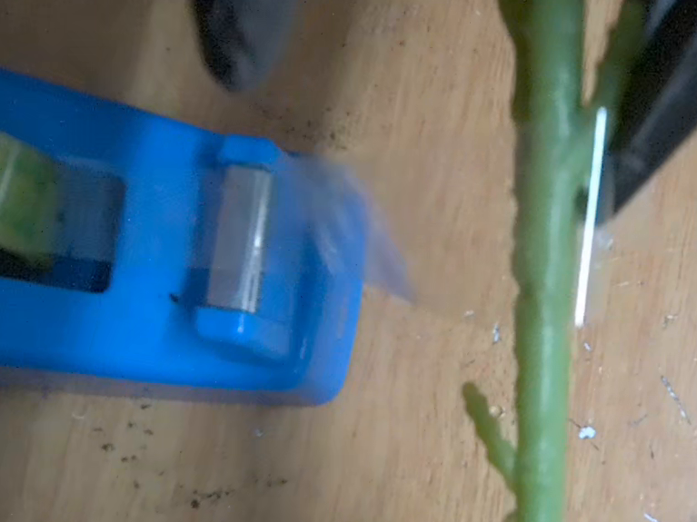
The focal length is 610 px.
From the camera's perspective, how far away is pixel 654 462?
0.134 meters

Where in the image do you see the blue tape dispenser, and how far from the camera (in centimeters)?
(27, 320), 13.5 centimeters

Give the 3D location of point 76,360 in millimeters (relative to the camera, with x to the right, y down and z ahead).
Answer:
(-49, 19, 134)

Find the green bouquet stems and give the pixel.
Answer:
(542, 395)

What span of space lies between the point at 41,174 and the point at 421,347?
0.081 m

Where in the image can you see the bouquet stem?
[542, 489]

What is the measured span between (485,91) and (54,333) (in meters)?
0.111

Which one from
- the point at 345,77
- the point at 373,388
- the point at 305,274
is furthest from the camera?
the point at 345,77

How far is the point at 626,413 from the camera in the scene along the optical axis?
0.138 metres

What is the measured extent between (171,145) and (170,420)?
0.204ft

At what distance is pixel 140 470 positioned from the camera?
163 millimetres

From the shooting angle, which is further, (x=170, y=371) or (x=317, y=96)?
(x=317, y=96)

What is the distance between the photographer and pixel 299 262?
13.2cm

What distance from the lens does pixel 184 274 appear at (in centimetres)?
13.7

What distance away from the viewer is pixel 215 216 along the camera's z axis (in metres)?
0.129

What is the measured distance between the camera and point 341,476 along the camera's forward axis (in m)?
0.151

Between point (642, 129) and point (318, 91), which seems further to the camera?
point (318, 91)

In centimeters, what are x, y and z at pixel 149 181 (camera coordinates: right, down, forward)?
(-3.7, -1.3, 14.2)

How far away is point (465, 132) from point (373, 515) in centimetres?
9.5

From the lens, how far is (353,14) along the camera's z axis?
0.181m
